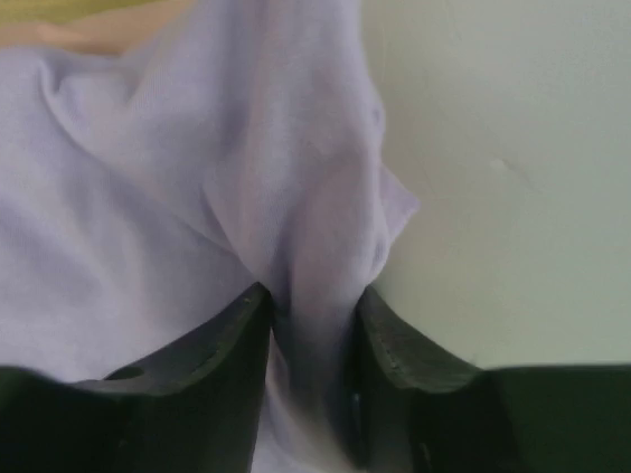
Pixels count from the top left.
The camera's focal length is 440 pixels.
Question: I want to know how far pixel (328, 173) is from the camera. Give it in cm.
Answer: Approximately 12.3 centimeters.

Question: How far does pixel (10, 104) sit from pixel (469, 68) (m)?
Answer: Approximately 0.175 meters.

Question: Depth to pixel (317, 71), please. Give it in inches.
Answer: Approximately 4.8 inches.

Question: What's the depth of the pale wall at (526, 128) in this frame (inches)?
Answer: Approximately 6.8 inches.

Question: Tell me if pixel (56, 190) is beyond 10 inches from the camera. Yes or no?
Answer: No.

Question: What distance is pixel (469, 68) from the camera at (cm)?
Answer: Approximately 17.9 centimeters.

